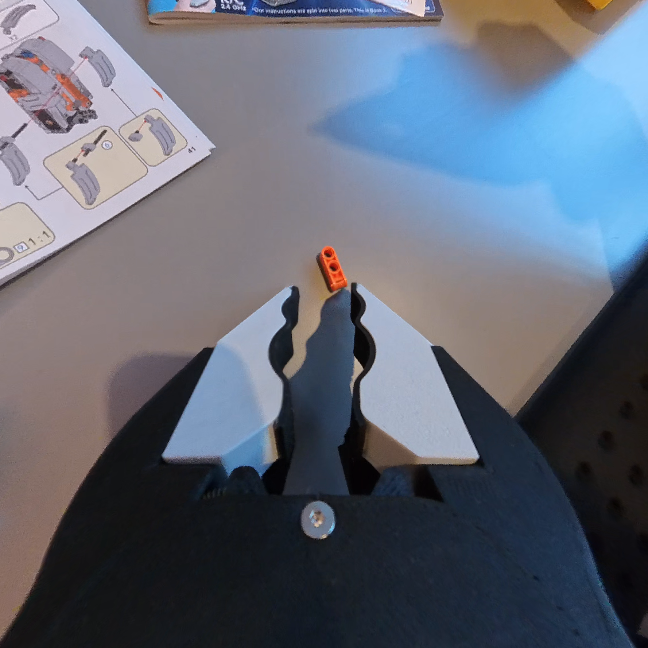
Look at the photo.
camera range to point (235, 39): 168 millimeters
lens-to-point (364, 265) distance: 164 millimeters
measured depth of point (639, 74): 218 millimeters
